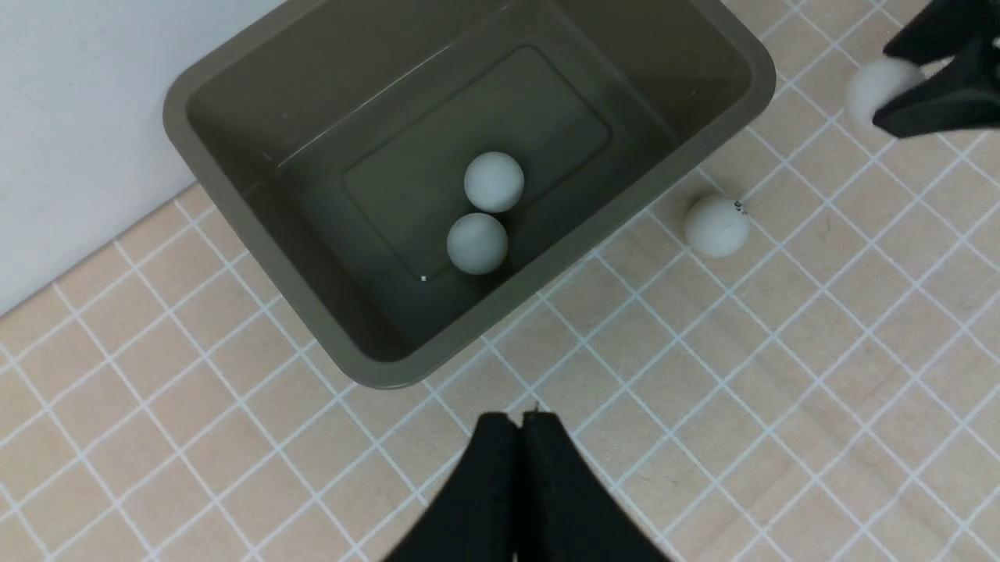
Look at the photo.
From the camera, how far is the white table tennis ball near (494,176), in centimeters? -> ~44.1 centimeters
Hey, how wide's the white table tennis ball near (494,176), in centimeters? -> ~3.8 centimeters
